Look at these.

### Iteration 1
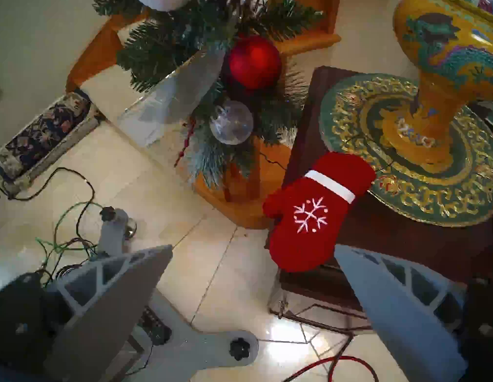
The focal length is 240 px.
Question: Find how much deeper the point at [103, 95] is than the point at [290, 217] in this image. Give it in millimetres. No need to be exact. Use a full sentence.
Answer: How much farther the point at [103, 95] is than the point at [290, 217] from the camera: 1038 mm.

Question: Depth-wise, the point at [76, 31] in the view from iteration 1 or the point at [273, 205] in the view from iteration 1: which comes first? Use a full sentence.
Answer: Comparing the point at [76, 31] in the view from iteration 1 and the point at [273, 205] in the view from iteration 1, the smaller distance from the camera belongs to the point at [273, 205] in the view from iteration 1.

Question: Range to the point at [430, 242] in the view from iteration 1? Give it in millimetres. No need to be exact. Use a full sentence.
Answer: Seen from the camera, the point at [430, 242] in the view from iteration 1 lies at a depth of 204 mm.


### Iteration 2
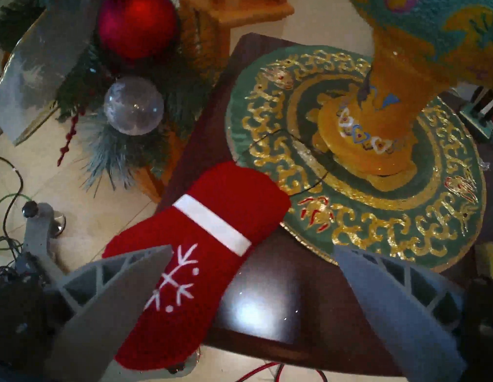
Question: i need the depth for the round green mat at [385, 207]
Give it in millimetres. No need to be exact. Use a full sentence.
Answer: From the lens, the round green mat at [385, 207] is about 169 mm away.


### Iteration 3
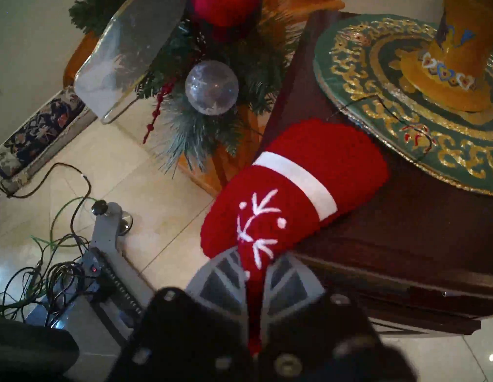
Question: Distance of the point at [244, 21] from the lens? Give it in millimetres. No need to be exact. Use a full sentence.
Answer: The camera depth at the point at [244, 21] is 222 mm.

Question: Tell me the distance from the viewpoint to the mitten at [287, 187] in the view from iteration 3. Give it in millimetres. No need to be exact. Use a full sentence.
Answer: From where the picture was taken, the mitten at [287, 187] in the view from iteration 3 is about 93 mm away.


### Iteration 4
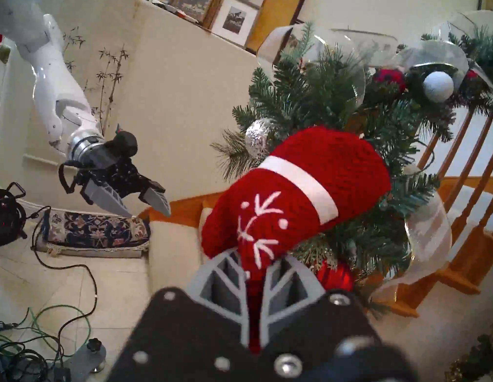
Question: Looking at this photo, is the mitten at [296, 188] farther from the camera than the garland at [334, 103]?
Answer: Nope.

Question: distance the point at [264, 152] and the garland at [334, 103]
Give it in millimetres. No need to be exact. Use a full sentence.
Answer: A straight line from the point at [264, 152] to the garland at [334, 103] would be 138 mm long.

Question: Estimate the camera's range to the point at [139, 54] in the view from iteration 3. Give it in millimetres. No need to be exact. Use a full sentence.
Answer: The distance between the lens and the point at [139, 54] in the view from iteration 3 is 228 mm.

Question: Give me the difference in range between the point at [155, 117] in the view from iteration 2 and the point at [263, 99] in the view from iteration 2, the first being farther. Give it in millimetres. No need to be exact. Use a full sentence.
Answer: The extra depth of the point at [155, 117] in the view from iteration 2 over the point at [263, 99] in the view from iteration 2 is 113 mm.

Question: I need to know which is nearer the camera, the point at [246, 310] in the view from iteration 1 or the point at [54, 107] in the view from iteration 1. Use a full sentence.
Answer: In the comparison between the point at [246, 310] in the view from iteration 1 and the point at [54, 107] in the view from iteration 1, the closer to the camera is the point at [246, 310] in the view from iteration 1.

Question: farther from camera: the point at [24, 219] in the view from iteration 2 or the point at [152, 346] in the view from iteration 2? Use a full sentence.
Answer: Depth comparison of the point at [24, 219] in the view from iteration 2 and the point at [152, 346] in the view from iteration 2: the farther is the point at [24, 219] in the view from iteration 2.

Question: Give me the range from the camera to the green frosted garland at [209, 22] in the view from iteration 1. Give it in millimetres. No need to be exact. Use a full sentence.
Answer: The green frosted garland at [209, 22] in the view from iteration 1 appears at a camera distance of 213 mm.

